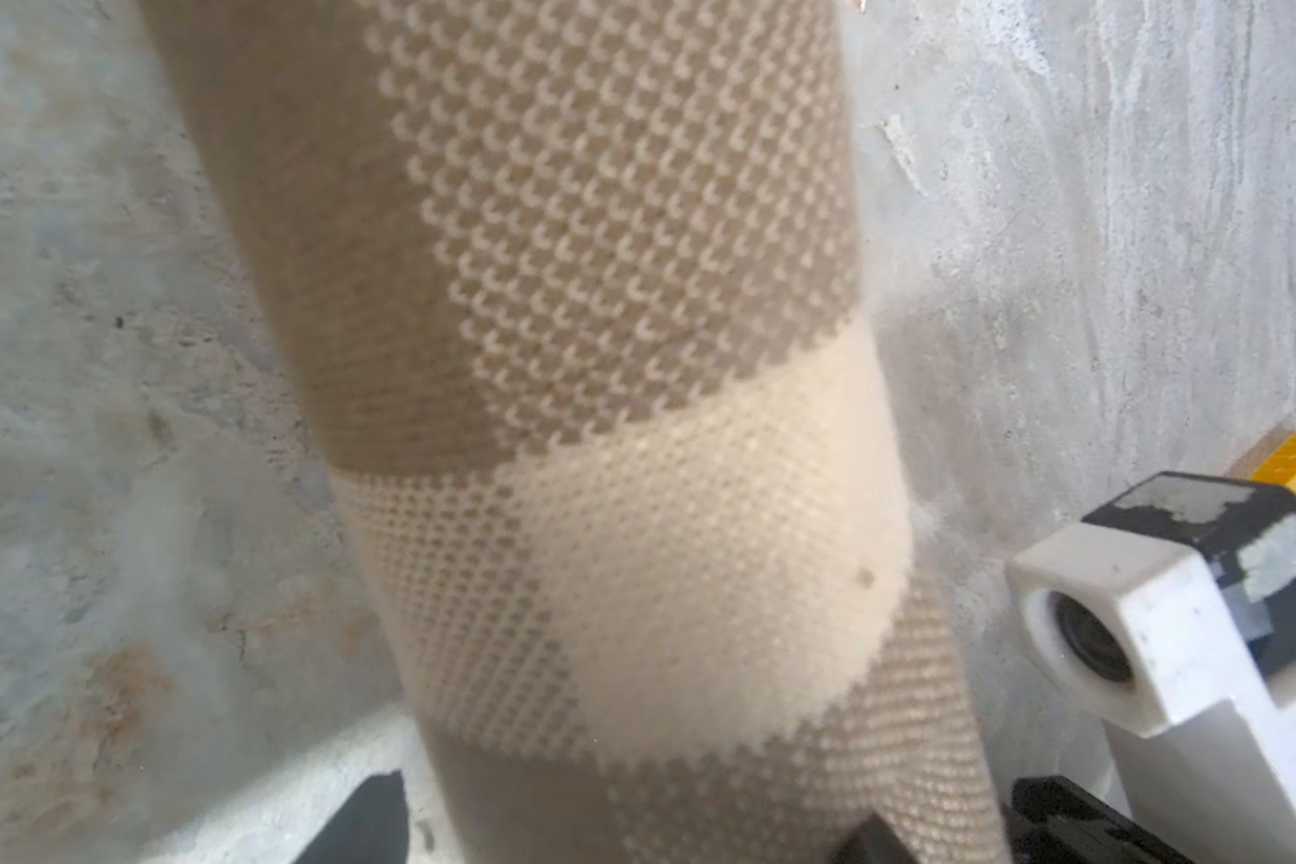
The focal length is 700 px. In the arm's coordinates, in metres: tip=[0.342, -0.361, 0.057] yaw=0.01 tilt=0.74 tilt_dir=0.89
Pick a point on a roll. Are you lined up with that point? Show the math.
Roll: pixel (557, 169)
Going straight down, the gripper lands at: (613, 785)
Gap right in the image: about -0.024 m
Gap up in the image: about 0.063 m
Image right, in the arm's axes = (cos(yaw), sin(yaw)) = (cos(0.01), sin(0.01)) = (1.000, 0.010)
Image up, in the arm's axes = (-sin(yaw), cos(yaw)) = (-0.010, 1.000)
Move = gap right * image right + gap up * image up = -0.024 * (1.000, 0.010) + 0.063 * (-0.010, 1.000) = (-0.025, 0.063) m
Goal = tip + move = (0.342, -0.361) + (-0.025, 0.063) = (0.317, -0.298) m
Distance to move = sqrt((-0.025)^2 + 0.063^2) = 0.068 m
Lined up (within 0.02 m)? 0.068 >= 0.02, so no
